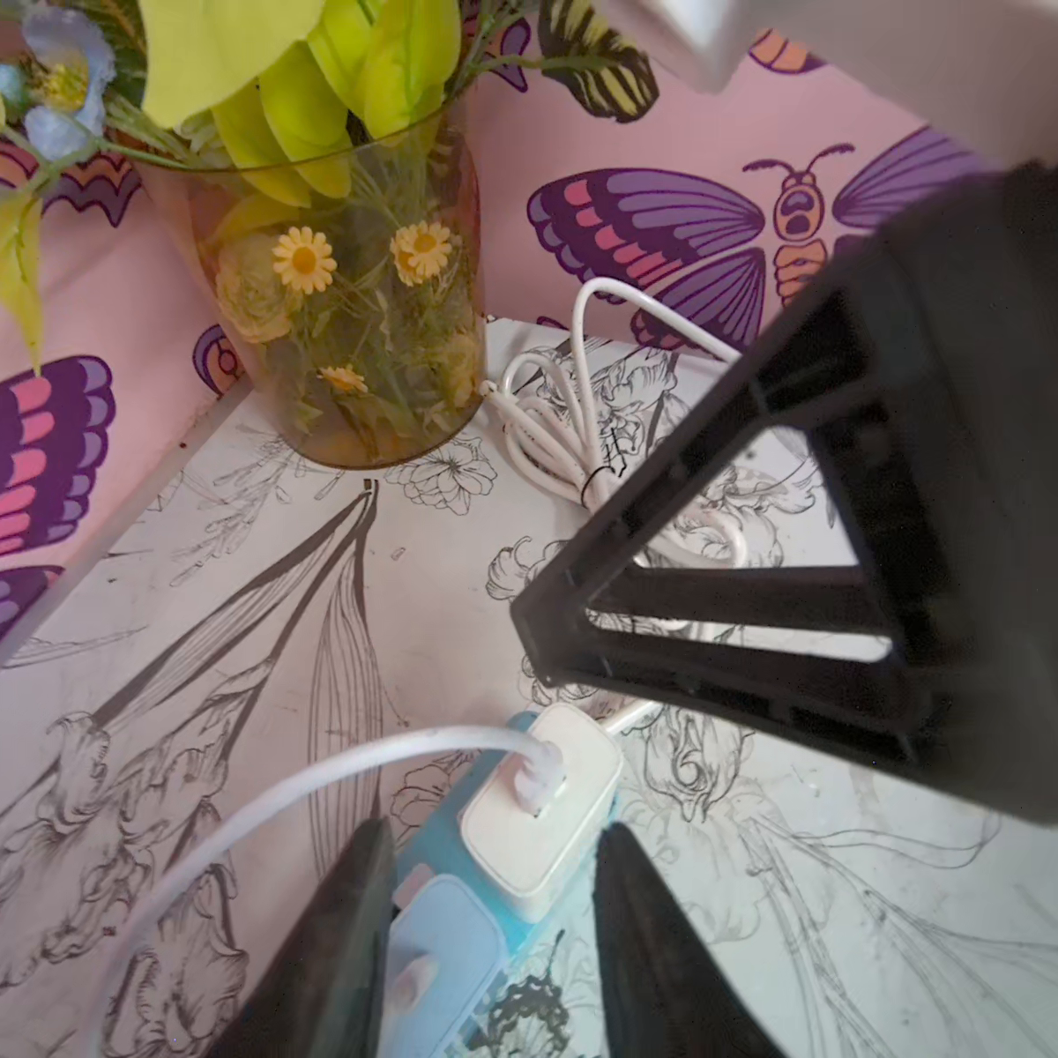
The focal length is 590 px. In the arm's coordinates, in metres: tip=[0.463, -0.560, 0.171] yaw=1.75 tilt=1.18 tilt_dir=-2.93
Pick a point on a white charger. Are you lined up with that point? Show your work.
White charger: at (526, 846)
Going straight down, the gripper lands at: (521, 937)
Offset right in the picture ~ 0.003 m
Offset up in the picture ~ 0.016 m
Picture right, in the arm's axes = (cos(yaw), sin(yaw)) = (cos(1.75), sin(1.75)) = (-0.178, 0.984)
Picture up, in the arm's axes = (-sin(yaw), cos(yaw)) = (-0.984, -0.178)
Move = offset right * picture right + offset up * picture up = 0.003 * (-0.178, 0.984) + 0.016 * (-0.984, -0.178) = (-0.016, 0.000) m
Target = tip + move = (0.463, -0.560) + (-0.016, 0.000) = (0.447, -0.560) m
Length of the move = sqrt((-0.016)**2 + 0.000**2) = 0.016 m
Lined up (within 0.02 m)? 0.016 < 0.02, so yes
